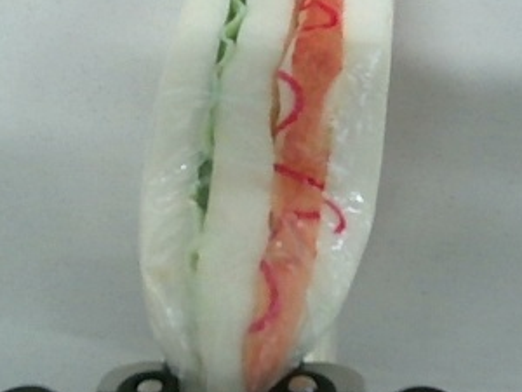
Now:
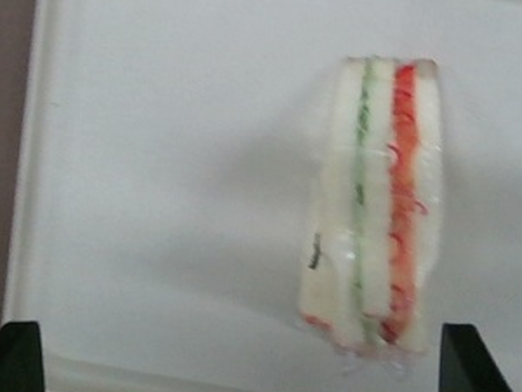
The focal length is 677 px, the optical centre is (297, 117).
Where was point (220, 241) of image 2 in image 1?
[104, 220]
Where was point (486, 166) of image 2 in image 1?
[518, 80]
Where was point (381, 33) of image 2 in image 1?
out of view
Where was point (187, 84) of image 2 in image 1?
out of view
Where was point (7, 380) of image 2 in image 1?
on the gripper
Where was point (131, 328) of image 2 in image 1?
out of view
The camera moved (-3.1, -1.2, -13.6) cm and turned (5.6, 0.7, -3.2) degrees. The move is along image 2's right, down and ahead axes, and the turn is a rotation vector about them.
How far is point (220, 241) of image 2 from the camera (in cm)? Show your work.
Match in image 1: (104, 220)
Lens distortion: small
Without the rotation = (104, 220) rotated by (-5.6, -0.7, 3.2) degrees = (84, 278)
Shift in x = 84 - 220 = -136 px
Pixels from centre = 84 - 297 = -213 px
Depth = (focal length * move right - pixels from centre * move ahead) / shift = (677 * (-3.1) - (-213) * (-13.6)) / (-136) = (-2098.7 - 2896.8) / (-136) = -4995.5 / (-136) = 36.7 cm
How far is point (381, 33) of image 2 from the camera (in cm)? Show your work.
Match in image 1: out of view, so can't triangulate
Depth by eye: about 34.4 cm
